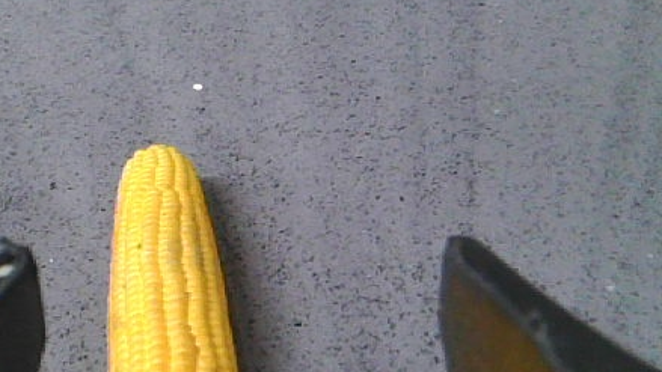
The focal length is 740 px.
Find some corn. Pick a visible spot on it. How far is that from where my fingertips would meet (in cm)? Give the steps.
Where the fingertips would meet: at (239, 291), depth ≈ 11.7 cm
Corn: at (172, 324), depth ≈ 27.7 cm
Ahead = object depth - fingertip depth = 27.7 - 11.7 = 16.0 cm
Right of the fingertips ≈ -2.4 cm
Down from the fingertips ≈ 5.6 cm
Distance = √(ahead² + right² + down²) = √(16.0² + (-2.4)² + 5.6²) = 17.1 cm
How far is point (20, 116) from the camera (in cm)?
47.8
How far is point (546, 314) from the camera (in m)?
0.09
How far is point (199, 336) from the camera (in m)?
0.28
